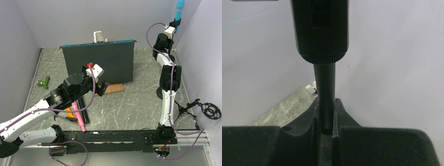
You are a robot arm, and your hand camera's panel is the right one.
Need depth of the finely ribbed collar at column 323, row 59 from the camera. Give it in inches. Roughly is fine. Format: JSON

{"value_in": 3}

Check if the spot at pixel column 366, row 156 is closer to camera than the rod at column 324, row 83. Format: JSON

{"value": true}

What's the distance to the spot at pixel column 396, row 103 from the camera position in inches? Roughly is fine. Format: JSON

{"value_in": 10}

Quick check: how far is the finely ribbed collar at column 323, row 59 from the spot at pixel column 350, row 55 in inches? Roughly is fine. Format: JSON

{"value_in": 8}

How far does the spot at pixel column 353, row 81 lie from the point of view of this shot in inches? Roughly is fine. Format: JSON

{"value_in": 11}

How much farther than the spot at pixel column 442, row 67 is the spot at pixel column 350, row 55 from the camera in inches? Roughly is fine. Format: JSON

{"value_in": 3}

How far away from the viewer does the spot at pixel column 299, row 65 sit in inches? Roughly is fine. Format: JSON

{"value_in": 11}

The spot at pixel column 238, row 10: less than 10 inches from camera? Format: JSON

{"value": true}

